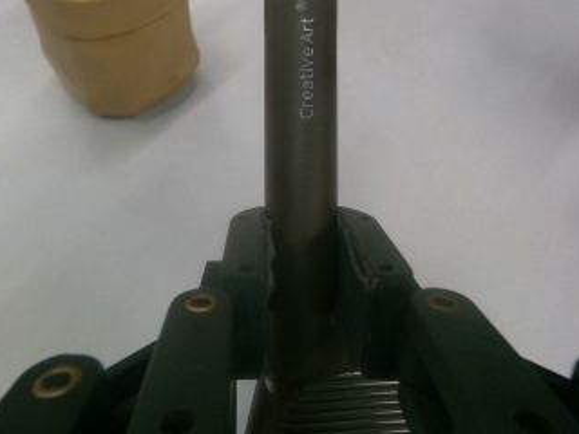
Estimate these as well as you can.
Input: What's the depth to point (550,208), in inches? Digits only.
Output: 10.5
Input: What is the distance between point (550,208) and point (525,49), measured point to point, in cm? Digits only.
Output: 15.7
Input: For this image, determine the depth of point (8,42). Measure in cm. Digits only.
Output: 22.6
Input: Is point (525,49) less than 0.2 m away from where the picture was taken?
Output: no
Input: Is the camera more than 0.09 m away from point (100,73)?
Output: yes
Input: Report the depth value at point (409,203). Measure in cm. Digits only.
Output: 24.3
